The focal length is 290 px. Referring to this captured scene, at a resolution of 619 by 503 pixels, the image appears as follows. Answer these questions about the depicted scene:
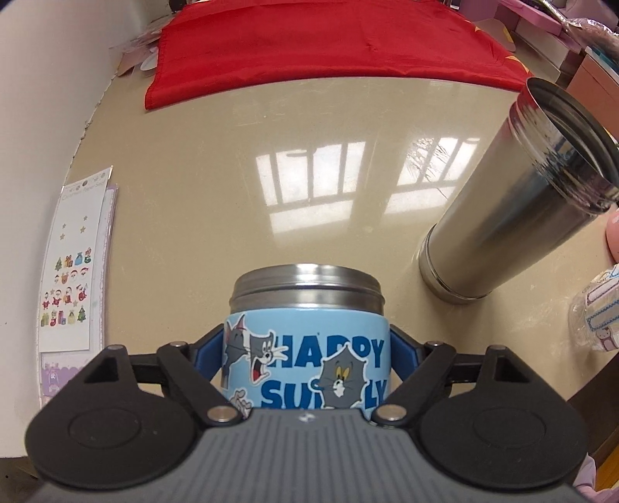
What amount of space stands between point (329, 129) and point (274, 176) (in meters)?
0.078

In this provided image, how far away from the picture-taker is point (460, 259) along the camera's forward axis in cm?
15.2

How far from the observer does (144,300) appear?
0.193m

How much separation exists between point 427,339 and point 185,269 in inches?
7.15

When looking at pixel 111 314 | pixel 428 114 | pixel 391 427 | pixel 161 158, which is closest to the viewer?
pixel 391 427

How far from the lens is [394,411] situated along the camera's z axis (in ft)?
0.200

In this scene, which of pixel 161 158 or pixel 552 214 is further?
pixel 161 158

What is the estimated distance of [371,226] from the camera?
0.710 feet

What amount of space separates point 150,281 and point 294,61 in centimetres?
30.4

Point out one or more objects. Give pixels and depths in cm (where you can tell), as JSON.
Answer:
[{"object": "clear plastic packet", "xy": [598, 310]}, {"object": "sticker sheet", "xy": [77, 263], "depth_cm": 19.9}, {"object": "short blue cartoon-printed cup", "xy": [308, 360], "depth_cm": 9.5}]

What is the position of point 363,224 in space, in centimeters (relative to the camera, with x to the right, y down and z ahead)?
(4.1, -2.6, 21.7)

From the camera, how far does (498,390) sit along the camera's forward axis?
0.059m

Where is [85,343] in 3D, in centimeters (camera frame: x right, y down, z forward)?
(-17.8, 6.8, 17.2)

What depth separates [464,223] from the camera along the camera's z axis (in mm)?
138

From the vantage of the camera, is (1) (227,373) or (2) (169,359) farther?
(1) (227,373)

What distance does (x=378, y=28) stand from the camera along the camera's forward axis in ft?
1.101

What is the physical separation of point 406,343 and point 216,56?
1.326 feet

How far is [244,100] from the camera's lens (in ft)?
0.925
